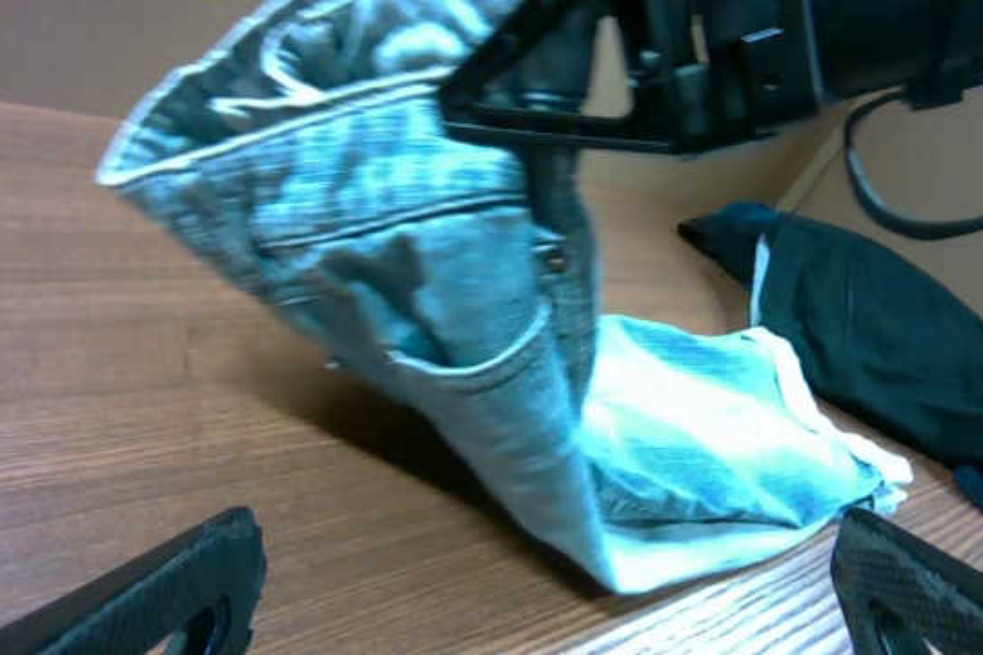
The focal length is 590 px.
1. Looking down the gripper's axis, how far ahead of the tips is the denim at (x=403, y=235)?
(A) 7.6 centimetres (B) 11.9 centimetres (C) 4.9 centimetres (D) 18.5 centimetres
(B)
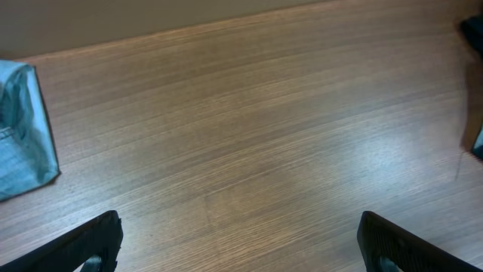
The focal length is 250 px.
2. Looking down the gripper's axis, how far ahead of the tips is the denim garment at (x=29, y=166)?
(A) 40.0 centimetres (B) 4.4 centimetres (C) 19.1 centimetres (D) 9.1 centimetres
(C)
